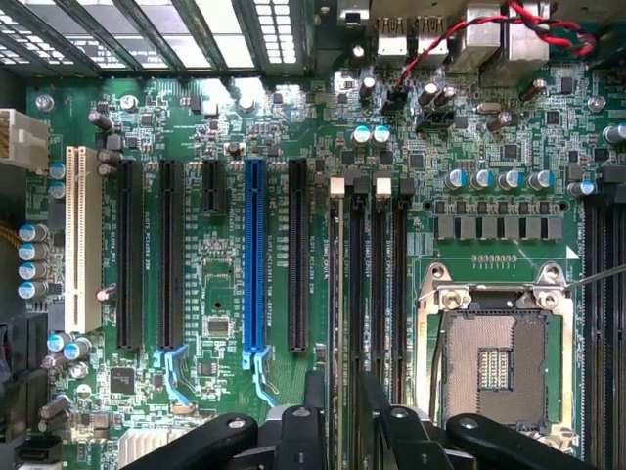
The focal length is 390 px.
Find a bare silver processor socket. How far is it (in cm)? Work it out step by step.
Location: (493, 362)
Edge pixels: (415, 356), (572, 356)
Size in pixels = 572 - 415 = 157 px
Physical size ~ 7.7 cm
Distance = focal length * physical size / size in pixels = 390 * 7.7 / 157 = 19.1 cm
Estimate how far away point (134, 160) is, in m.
0.18
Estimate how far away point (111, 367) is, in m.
0.19
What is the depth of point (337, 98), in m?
0.19
